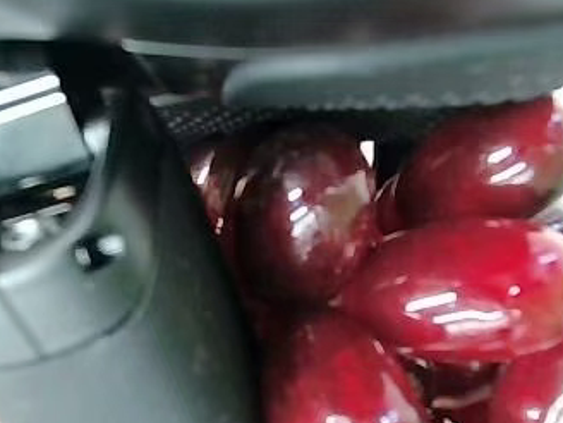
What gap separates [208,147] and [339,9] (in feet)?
0.126

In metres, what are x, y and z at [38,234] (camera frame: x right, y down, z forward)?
(-0.023, 0.002, 0.048)

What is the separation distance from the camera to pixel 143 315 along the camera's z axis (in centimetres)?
5.1

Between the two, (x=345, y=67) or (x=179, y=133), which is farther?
(x=179, y=133)

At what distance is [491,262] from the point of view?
0.217 ft

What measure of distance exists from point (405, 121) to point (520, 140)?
0.051 ft

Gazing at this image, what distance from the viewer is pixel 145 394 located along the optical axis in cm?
5.4

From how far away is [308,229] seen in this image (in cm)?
6.8

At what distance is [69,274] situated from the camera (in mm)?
47

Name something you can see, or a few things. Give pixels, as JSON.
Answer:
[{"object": "red grapes", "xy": [431, 337]}]

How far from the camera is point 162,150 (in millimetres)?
58

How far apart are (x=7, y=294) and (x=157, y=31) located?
2.7 cm

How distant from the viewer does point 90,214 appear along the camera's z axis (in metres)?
0.048

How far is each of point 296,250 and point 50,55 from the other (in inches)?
1.39

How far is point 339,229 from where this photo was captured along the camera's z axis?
68mm

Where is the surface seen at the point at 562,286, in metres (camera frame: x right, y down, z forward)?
(0.035, 0.010, 0.067)

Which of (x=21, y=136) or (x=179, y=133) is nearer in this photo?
(x=21, y=136)
